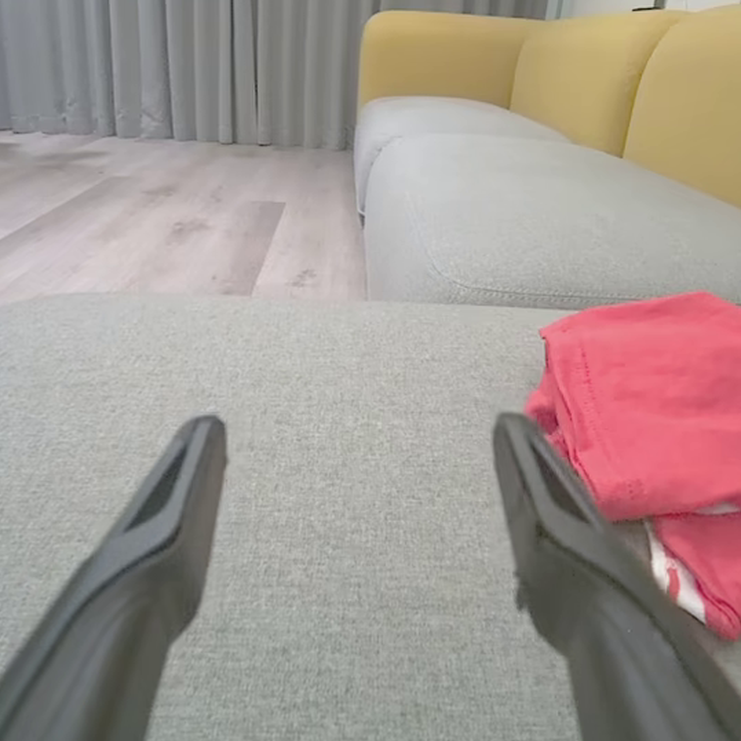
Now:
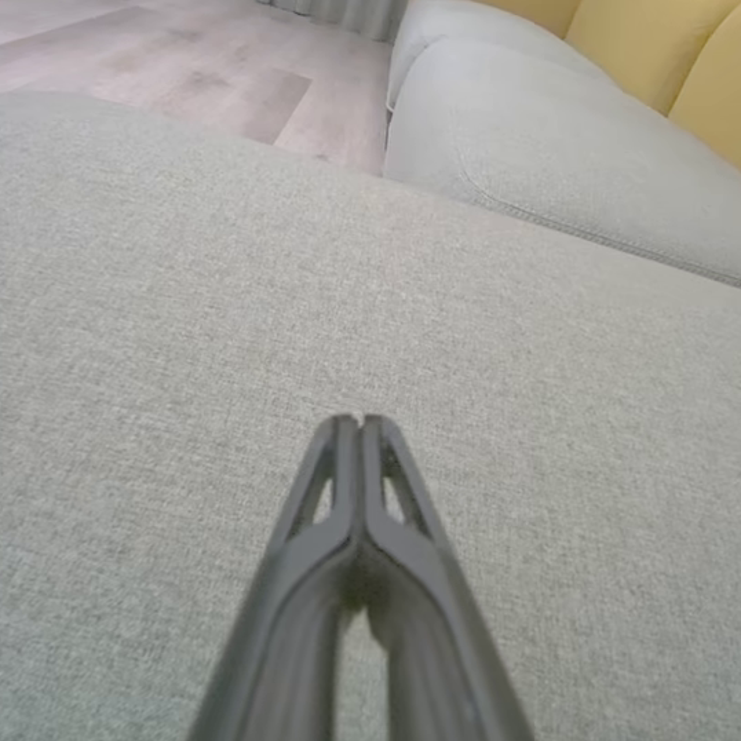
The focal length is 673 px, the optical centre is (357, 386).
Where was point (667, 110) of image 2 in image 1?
[621, 152]
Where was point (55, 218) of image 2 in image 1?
[44, 431]
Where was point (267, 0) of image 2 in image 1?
[231, 140]
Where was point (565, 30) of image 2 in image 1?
[508, 101]
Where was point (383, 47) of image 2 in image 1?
[345, 155]
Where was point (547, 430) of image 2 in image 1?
hidden
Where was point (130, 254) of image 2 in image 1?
[115, 451]
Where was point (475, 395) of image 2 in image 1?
[462, 514]
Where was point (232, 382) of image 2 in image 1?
[223, 561]
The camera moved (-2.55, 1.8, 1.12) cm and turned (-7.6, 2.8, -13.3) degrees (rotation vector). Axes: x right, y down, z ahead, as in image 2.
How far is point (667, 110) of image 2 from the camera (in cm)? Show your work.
Same point in image 1: (621, 152)
Lens distortion: small
Corrected for the turn = (621, 152) rotated by (7.6, -2.8, 13.3) degrees = (654, 120)
Parallax in x = 654 − 667 = -13 px
Pixels from centre = 654 − 357 = 297 px
Depth = (focal length × move right − pixels from centre × move ahead) / parallax = (673 × (-2.55) − 297 × 1.12) / (-13) = (-1716.15 − 332.64) / (-13) = -2048.79 / (-13) = 157.6 cm
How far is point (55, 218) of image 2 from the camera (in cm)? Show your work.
Same point in image 1: (44, 431)
Lens distortion: small
Corrected for the turn = (44, 431) rotated by (7.6, -2.8, 13.3) degrees = (9, 263)
Parallax in x = 9 − 55 = -46 px
Pixels from centre = 9 − 357 = -348 px
Depth = (focal length × move right − pixels from centre × move ahead) / parallax = (673 × (-2.55) − (-348) × 1.12) / (-46) = (-1716.15 − (-389.76)) / (-46) = -1326.39 / (-46) = 28.8 cm
